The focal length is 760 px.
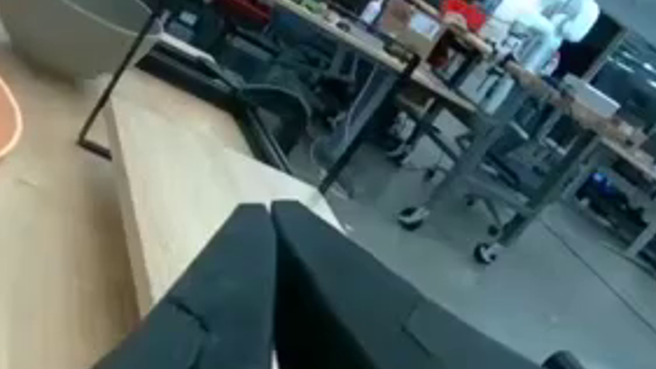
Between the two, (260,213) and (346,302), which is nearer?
(346,302)

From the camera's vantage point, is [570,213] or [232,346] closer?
[232,346]

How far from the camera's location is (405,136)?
4.873 metres

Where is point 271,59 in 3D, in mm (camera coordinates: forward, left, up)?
(3194, 242, 532)

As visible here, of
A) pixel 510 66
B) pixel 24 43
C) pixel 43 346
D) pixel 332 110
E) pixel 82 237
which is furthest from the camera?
pixel 332 110

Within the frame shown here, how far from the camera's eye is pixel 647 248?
21.380 feet

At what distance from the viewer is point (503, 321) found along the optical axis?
144.86 inches

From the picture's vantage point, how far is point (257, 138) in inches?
30.59

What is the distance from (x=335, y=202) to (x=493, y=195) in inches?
47.16

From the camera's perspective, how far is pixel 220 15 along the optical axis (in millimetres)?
3111

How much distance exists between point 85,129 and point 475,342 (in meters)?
0.516

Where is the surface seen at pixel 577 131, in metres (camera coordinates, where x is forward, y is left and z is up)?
(4.608, -1.392, 0.315)

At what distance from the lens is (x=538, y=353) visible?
11.713 feet

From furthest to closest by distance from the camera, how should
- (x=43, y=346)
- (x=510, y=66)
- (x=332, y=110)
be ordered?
1. (x=332, y=110)
2. (x=510, y=66)
3. (x=43, y=346)

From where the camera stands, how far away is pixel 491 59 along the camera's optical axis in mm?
3882

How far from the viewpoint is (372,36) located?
3671mm

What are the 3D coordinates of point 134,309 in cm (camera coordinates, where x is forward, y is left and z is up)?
(41.6, 10.8, -6.9)

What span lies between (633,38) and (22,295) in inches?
226.24

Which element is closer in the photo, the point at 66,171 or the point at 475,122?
the point at 66,171

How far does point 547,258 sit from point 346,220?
2126 mm

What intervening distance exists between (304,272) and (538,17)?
391.3 centimetres

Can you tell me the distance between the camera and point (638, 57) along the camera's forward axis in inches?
222.01
